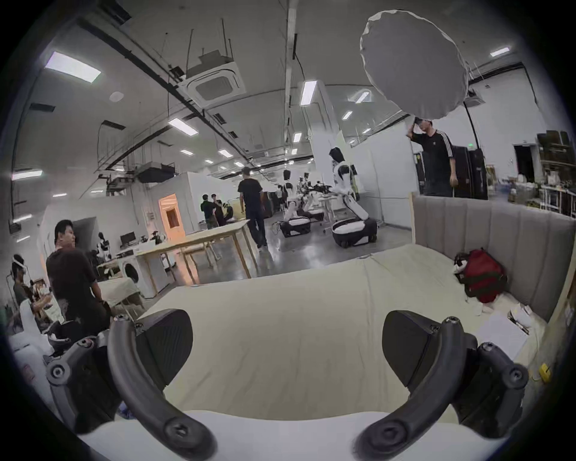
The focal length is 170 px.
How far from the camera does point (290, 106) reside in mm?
5880

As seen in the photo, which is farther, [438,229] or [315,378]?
[438,229]

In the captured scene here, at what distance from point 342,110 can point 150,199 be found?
955.3 cm

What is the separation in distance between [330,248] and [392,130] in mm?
2210

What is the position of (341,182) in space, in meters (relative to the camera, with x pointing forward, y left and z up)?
(2.384, -0.788, 0.723)

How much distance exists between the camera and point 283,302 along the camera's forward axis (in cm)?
80.5

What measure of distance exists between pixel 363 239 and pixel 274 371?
2303 millimetres

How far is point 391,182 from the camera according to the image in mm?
2537

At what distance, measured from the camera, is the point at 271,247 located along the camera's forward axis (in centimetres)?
349.6

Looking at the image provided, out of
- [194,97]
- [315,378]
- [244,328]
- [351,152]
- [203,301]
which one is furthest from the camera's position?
[351,152]

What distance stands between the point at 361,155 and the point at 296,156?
524.6 centimetres

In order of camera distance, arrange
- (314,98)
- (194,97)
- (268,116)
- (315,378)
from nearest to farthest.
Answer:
(315,378) < (194,97) < (314,98) < (268,116)

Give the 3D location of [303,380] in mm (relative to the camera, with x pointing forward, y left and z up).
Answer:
(364, -43, -430)

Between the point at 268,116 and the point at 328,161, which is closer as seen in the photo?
the point at 328,161

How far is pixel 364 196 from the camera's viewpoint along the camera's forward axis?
350.0 cm

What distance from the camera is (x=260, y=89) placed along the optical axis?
452.0 cm

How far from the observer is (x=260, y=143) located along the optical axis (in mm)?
7960

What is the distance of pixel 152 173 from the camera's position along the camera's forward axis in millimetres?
4894

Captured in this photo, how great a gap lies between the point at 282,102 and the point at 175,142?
5.28 m

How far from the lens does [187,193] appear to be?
6121mm

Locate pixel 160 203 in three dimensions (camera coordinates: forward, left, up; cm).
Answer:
(628.9, 579.1, 126.2)

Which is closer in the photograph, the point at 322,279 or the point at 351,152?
the point at 322,279

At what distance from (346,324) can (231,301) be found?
0.65 meters
